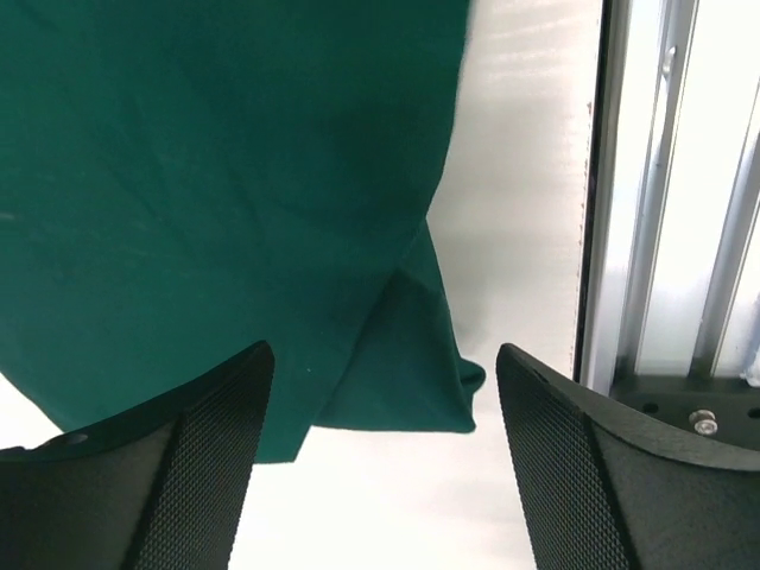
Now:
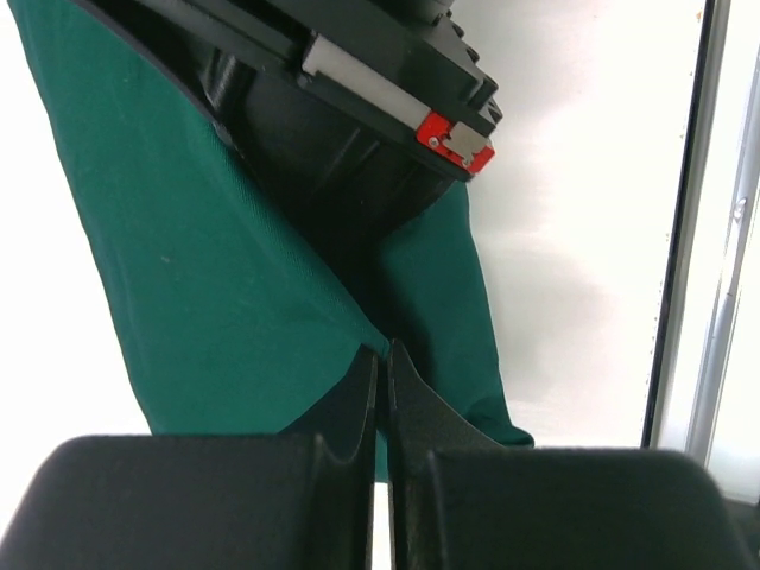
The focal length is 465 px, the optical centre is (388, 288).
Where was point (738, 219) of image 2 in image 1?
[667, 74]
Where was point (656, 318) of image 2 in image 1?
[583, 204]
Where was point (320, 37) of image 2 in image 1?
out of view
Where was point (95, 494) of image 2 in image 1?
on the gripper
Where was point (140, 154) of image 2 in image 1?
out of view
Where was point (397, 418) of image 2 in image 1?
on the gripper
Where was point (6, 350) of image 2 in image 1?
out of view
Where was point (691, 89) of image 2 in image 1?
out of view
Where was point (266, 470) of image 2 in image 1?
on the gripper
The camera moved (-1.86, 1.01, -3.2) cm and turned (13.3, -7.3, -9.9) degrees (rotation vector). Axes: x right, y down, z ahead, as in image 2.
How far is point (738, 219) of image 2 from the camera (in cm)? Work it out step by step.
Match in image 1: (667, 74)
Lens distortion: small
Corrected for the turn = (667, 74) rotated by (-13.3, 7.3, 9.9) degrees = (757, 236)
Disparity in x = 757 - 738 = 19 px
Pixels from centre = 757 - 388 = 369 px
Depth = (focal length * move right - pixels from centre * move ahead) / disparity = (465 * (-1.86) - 369 * (-3.2)) / 19 = (-864.9 - (-1180.8)) / 19 = 315.9 / 19 = 16.6 cm
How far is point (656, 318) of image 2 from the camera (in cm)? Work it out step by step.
Match in image 1: (583, 204)
Lens distortion: small
Corrected for the turn = (583, 204) rotated by (-13.3, 7.3, 9.9) degrees = (658, 353)
Disparity in y = 353 - 318 = 35 px
Pixels from centre = 353 - 288 = 65 px
Depth = (focal length * move down - pixels from centre * move ahead) / disparity = (465 * 1.01 - 65 * (-3.2)) / 35 = (469.65 - (-208)) / 35 = 677.65 / 35 = 19.4 cm
